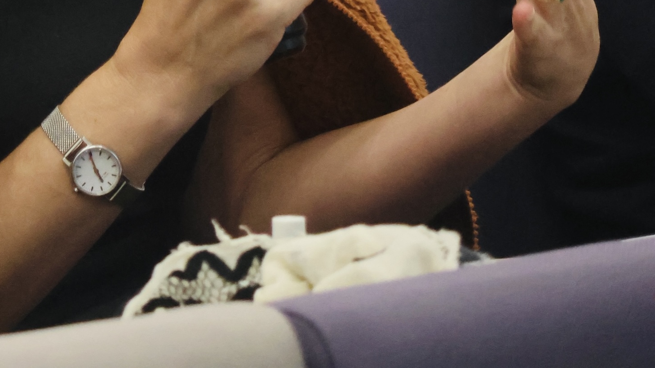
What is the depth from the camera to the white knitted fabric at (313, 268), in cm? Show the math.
Edge pixels: (152, 273), (459, 243)
Physical span across the line of sight ≈ 12.3 cm
Span in pixels = √((459 - 152)² + (273 - 243)²) = 308 px
Focal length ≈ 9650 px
Distance = focal length · physical span / span in pixels = 9650 · 12.3 / 308 = 385.4 cm
